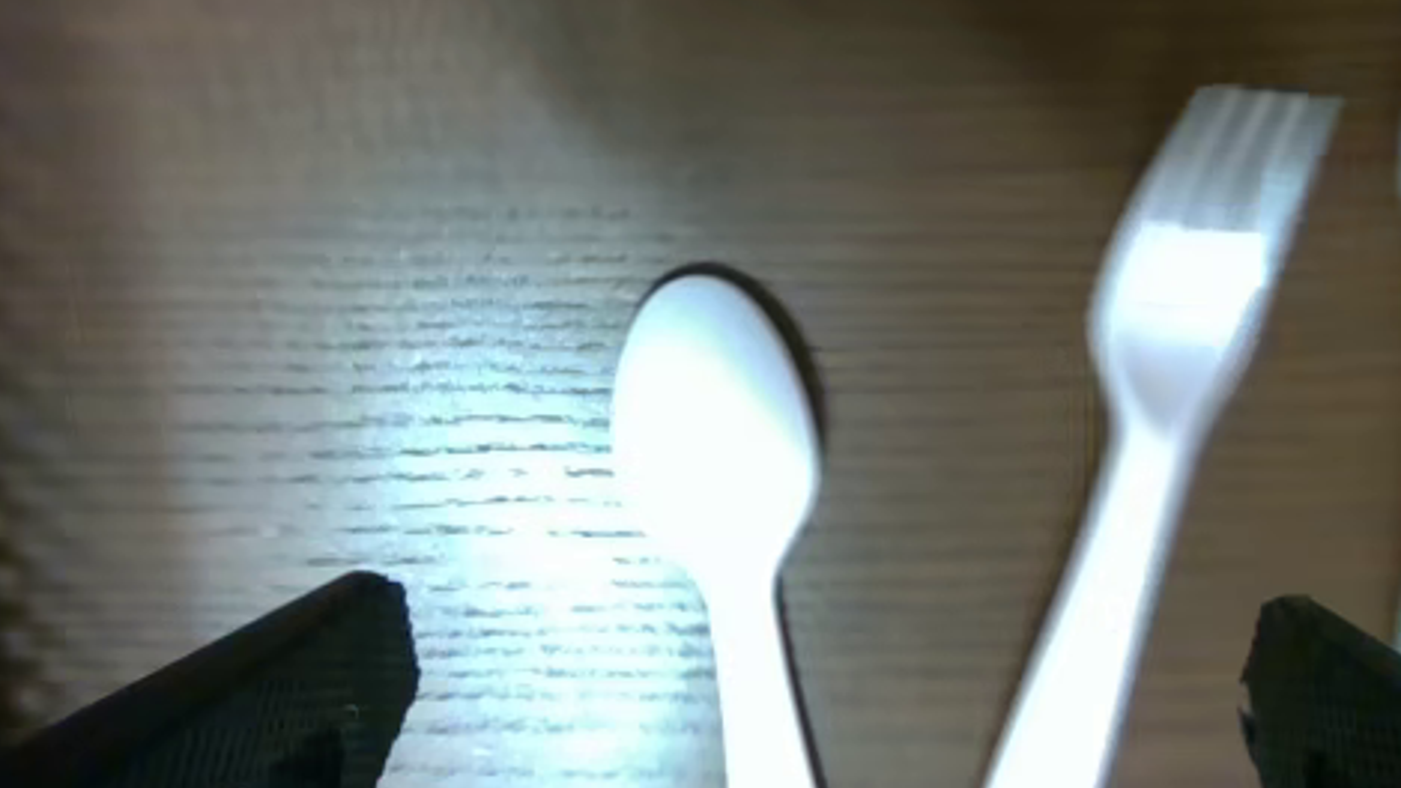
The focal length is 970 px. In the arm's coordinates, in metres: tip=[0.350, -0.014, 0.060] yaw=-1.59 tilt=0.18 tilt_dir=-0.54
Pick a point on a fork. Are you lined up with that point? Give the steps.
Fork: pixel (1205, 231)
Spot straight below the gripper: (785, 403)
Error right in the image: about 0.068 m
Error up in the image: about 0.028 m
Image right, in the arm's axes = (cos(yaw), sin(yaw)) = (cos(-1.59), sin(-1.59)) = (-0.019, -1.000)
Image up, in the arm's axes = (-sin(yaw), cos(yaw)) = (1.000, -0.019)
Move = error right * image right + error up * image up = 0.068 * (-0.019, -1.000) + 0.028 * (1.000, -0.019) = (0.027, -0.069) m
Target = tip + move = (0.350, -0.014) + (0.027, -0.069) = (0.377, -0.083) m
Length of the move = sqrt(0.027^2 + (-0.069)^2) = 0.074 m
Lined up (within 0.02 m)? 0.074 >= 0.02, so no
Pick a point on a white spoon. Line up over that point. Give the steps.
White spoon: pixel (715, 431)
Spot straight below the gripper: (785, 403)
Error right in the image: about -0.012 m
Error up in the image: about -0.005 m
Image right, in the arm's axes = (cos(yaw), sin(yaw)) = (cos(-1.59), sin(-1.59)) = (-0.019, -1.000)
Image up, in the arm's axes = (-sin(yaw), cos(yaw)) = (1.000, -0.019)
Move = error right * image right + error up * image up = -0.012 * (-0.019, -1.000) + (-0.005) * (1.000, -0.019) = (-0.005, 0.012) m
Target = tip + move = (0.350, -0.014) + (-0.005, 0.012) = (0.345, -0.002) m
Length of the move = sqrt((-0.005)^2 + 0.012^2) = 0.013 m
Lined up before moving (within 0.02 m)? 0.013 < 0.02, so yes
